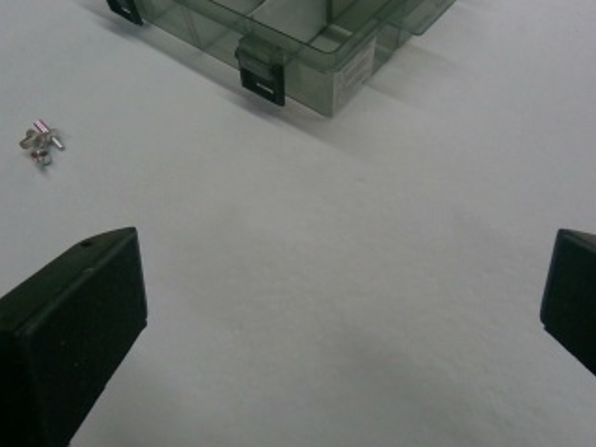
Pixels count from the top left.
In camera coordinates, the screws seen at [40, 142] has a depth of 21.2 cm.
Seen from the camera, of the surface at [151, 231] and the surface at [492, 32] the further one is the surface at [492, 32].
The surface at [535, 38] and the screws seen at [40, 142] sit about 28.1 cm from each other.
Comparing the surface at [485, 269] with the surface at [56, 375], the nearer to the camera is the surface at [56, 375].
Taking depth into account, the surface at [492, 32] and the surface at [151, 231] are 22.1 cm apart.
